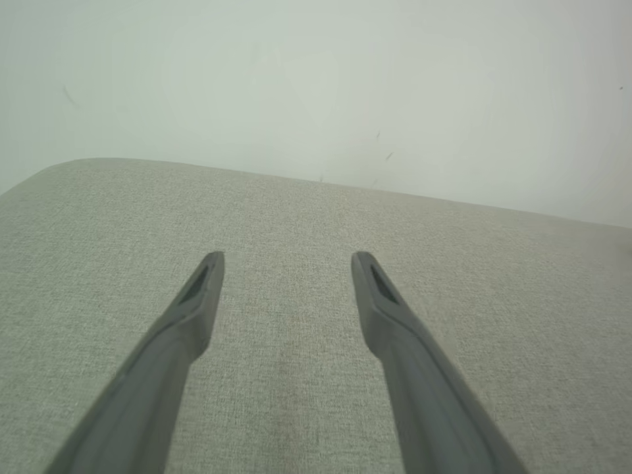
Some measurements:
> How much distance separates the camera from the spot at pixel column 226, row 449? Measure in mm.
Its depth is about 154 millimetres.
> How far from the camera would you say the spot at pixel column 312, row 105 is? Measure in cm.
It's 53.5 centimetres away.
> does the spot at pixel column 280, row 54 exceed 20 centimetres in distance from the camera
Yes
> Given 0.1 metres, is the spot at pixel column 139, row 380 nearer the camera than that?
Yes
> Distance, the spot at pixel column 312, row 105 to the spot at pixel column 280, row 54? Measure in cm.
That's roughly 9.3 centimetres.
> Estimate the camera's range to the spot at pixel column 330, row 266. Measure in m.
Its depth is about 0.267 metres.
